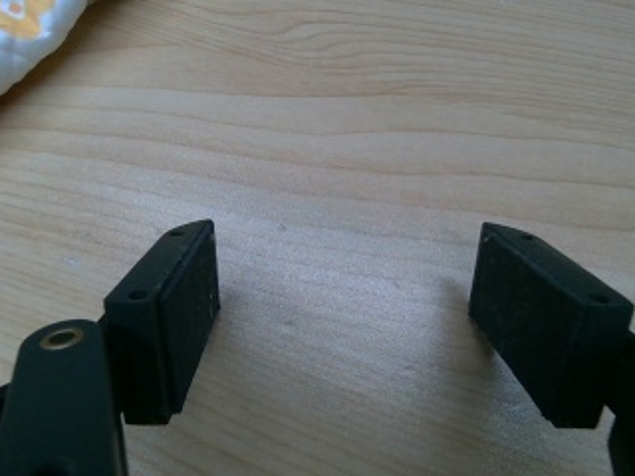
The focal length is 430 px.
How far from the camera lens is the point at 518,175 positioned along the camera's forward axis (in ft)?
0.41

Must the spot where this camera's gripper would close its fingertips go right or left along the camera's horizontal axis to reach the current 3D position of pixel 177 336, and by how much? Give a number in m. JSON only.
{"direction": "left", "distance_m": 0.028}

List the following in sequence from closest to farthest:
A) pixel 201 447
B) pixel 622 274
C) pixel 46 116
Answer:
pixel 201 447
pixel 622 274
pixel 46 116

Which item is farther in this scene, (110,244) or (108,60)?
(108,60)

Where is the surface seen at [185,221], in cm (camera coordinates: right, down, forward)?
(-3.6, -0.5, 11.7)

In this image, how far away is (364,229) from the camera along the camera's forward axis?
11.6 centimetres

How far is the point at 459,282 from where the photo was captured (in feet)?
0.36

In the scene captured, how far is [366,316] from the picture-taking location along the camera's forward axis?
0.343 feet

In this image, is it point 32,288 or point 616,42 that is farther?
point 616,42

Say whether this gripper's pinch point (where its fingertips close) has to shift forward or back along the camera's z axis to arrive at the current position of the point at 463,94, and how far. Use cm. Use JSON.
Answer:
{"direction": "forward", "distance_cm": 2.8}

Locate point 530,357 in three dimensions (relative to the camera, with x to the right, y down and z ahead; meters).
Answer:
(0.036, 0.020, 0.074)

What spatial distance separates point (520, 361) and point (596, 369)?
14 millimetres

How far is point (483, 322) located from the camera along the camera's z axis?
0.321ft

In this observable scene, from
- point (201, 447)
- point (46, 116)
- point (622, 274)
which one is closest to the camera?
point (201, 447)

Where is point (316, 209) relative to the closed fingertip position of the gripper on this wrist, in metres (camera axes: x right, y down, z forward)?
(-0.007, -0.014, 0.006)

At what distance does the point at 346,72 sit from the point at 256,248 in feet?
0.23

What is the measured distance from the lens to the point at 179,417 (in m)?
0.09

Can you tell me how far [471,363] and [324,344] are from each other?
34 mm

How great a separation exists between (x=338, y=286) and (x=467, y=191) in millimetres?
47

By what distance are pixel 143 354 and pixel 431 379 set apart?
0.07 m

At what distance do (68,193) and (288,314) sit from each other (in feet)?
0.24

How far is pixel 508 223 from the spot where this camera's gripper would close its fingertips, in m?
0.05

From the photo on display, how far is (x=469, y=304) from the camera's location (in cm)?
10.5

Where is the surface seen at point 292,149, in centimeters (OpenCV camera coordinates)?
(-0.7, -2.6, 12.9)

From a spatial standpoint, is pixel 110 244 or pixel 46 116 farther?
pixel 46 116

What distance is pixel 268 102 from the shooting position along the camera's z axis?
0.451 feet

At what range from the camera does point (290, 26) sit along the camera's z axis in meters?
0.16
